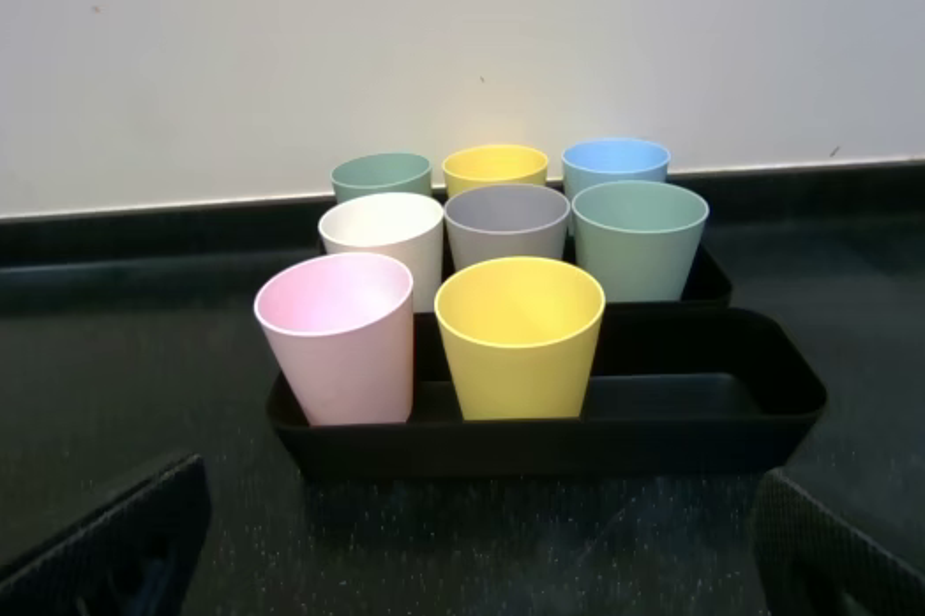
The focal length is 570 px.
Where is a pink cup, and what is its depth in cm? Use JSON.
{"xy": [339, 336], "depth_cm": 24.2}
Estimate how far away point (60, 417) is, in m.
0.345
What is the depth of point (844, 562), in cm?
6.5
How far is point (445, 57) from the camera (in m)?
0.425
